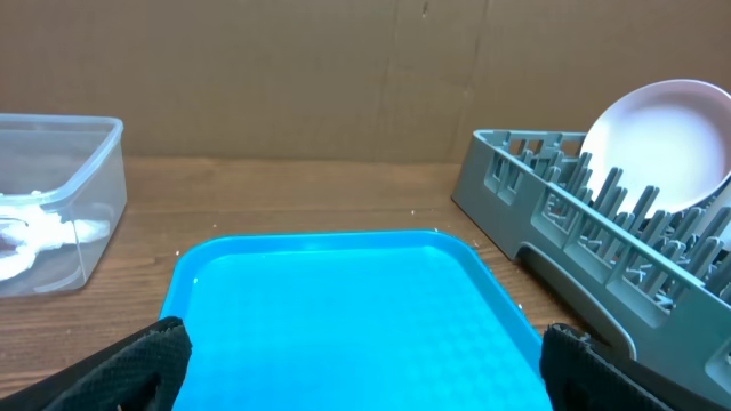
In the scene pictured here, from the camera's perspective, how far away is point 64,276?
1.002ft

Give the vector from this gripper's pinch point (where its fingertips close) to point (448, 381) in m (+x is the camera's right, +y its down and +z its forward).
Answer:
(0.063, 0.099, 0.184)

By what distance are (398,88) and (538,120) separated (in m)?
0.28

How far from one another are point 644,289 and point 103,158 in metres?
0.47

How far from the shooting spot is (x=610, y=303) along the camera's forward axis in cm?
31.9

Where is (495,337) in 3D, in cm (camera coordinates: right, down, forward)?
(11.3, 11.5, 32.5)

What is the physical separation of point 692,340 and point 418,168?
1.440 ft

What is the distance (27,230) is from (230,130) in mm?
332

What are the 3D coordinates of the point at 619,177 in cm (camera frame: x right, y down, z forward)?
(33.4, -3.8, 48.6)

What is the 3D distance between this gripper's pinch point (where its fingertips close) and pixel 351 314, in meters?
0.24

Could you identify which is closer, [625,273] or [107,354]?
[107,354]

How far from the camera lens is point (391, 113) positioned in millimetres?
610

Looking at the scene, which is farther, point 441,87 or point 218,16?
point 441,87

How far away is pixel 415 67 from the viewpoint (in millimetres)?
582

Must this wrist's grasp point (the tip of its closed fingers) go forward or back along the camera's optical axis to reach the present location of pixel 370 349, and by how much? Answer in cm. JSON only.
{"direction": "forward", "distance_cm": 20.1}

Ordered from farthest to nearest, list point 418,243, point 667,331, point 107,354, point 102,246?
point 418,243
point 102,246
point 667,331
point 107,354

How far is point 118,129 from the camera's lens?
0.38 meters

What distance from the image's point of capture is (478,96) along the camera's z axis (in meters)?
0.63

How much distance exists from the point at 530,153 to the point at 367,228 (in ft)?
0.82

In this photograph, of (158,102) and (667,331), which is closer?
(667,331)

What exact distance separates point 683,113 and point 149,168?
28.09 inches

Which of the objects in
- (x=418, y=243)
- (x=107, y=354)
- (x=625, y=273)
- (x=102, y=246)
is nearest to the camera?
(x=107, y=354)

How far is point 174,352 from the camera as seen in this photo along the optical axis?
0.09m

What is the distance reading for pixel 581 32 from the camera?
613 mm

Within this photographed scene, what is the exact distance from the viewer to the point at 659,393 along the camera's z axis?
2.40 inches

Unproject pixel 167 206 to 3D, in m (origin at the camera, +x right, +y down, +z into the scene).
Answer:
(-0.240, 0.000, 0.445)

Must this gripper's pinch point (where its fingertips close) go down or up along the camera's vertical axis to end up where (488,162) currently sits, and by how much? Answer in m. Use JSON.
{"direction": "up", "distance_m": 0.090}
